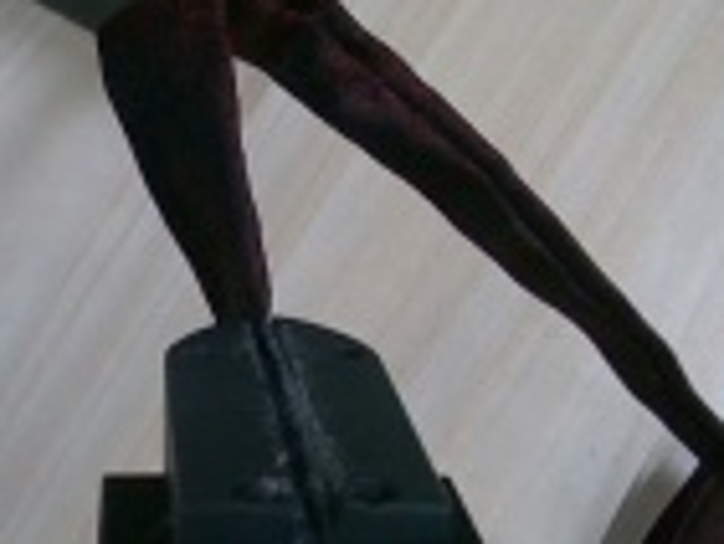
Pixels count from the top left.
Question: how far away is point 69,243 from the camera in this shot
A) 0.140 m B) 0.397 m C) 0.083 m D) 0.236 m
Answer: D)

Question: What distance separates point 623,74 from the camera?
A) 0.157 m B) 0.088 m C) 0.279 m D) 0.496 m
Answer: C)

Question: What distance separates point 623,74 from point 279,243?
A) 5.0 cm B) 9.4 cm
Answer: B)

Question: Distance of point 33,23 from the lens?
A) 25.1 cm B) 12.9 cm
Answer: A)

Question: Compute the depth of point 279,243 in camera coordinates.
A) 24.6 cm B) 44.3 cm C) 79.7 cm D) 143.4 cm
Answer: A)

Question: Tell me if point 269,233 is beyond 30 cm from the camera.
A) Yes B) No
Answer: B)

